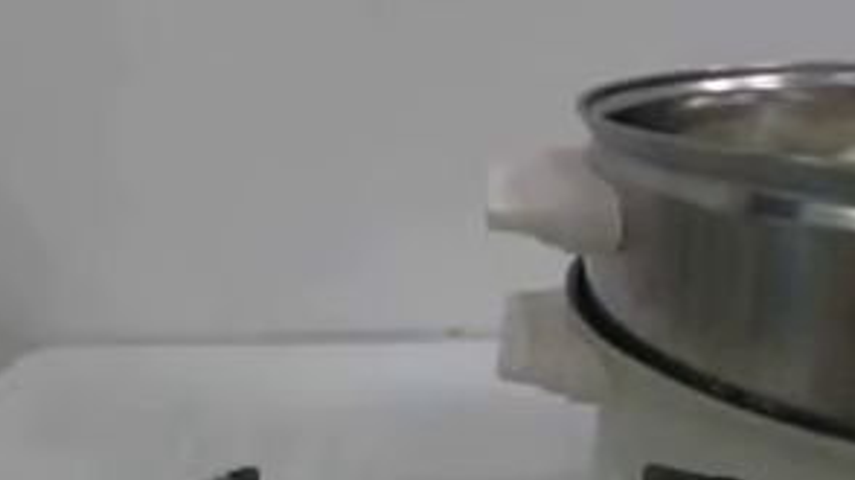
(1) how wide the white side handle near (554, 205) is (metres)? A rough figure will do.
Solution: 0.04 metres
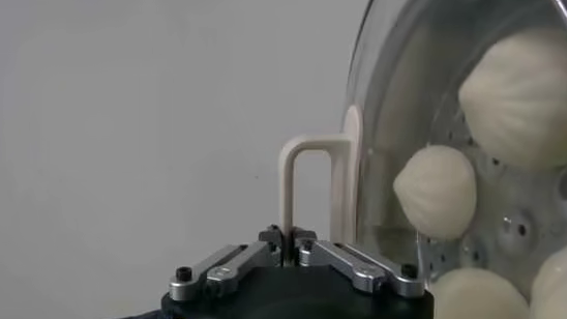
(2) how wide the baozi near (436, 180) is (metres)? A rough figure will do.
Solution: 0.06 metres
